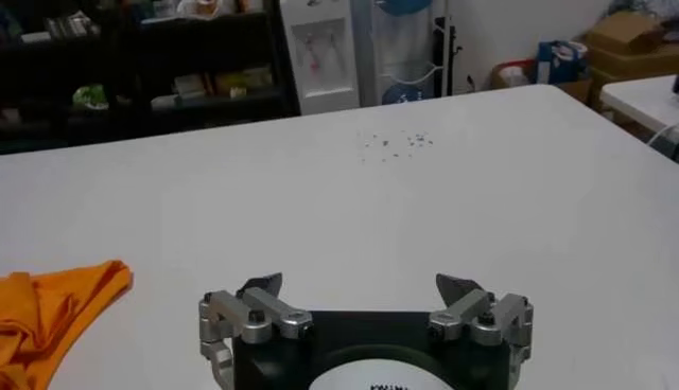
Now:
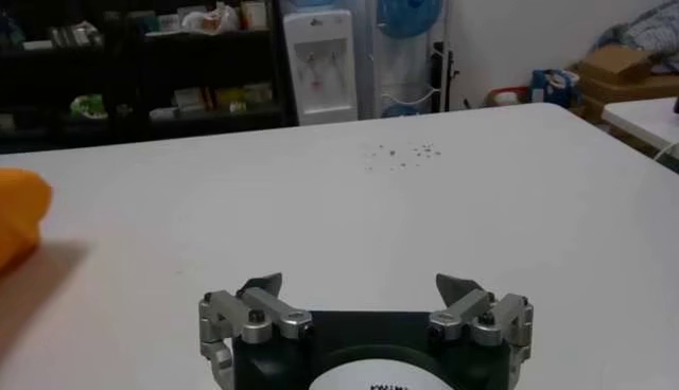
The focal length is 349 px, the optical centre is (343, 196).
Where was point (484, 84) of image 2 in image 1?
[488, 58]
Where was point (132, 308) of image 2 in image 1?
[136, 307]
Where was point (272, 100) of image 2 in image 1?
[272, 84]
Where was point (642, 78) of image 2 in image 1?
[653, 47]
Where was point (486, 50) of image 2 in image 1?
[490, 23]
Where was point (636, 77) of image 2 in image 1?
[647, 46]
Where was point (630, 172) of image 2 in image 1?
[622, 158]
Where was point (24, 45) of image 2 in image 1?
[23, 37]
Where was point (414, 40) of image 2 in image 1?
[414, 16]
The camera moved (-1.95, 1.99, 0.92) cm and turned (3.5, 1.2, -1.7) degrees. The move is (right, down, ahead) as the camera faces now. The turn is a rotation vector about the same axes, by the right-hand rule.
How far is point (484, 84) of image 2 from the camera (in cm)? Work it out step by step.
In image 1: (488, 58)
Lens distortion: small
Corrected for the turn = (488, 58) rotated by (-3.5, -1.2, 1.7) degrees = (480, 87)
Parallax in x = 480 - 484 = -4 px, too small to triangulate
Depth by eye: about 206.6 cm
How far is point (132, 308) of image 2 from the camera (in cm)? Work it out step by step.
In image 1: (136, 307)
Lens distortion: small
Corrected for the turn = (136, 307) rotated by (-3.5, -1.2, 1.7) degrees = (118, 326)
Parallax in y = 326 - 308 = 18 px
Pixels from centre = 326 - 196 = 130 px
Depth = (focal length * move down - pixels from centre * move ahead) / parallax = (349 * 1.99 - 130 * 0.92) / 18 = (694.51 - 119.6) / 18 = 574.91 / 18 = 31.9 cm
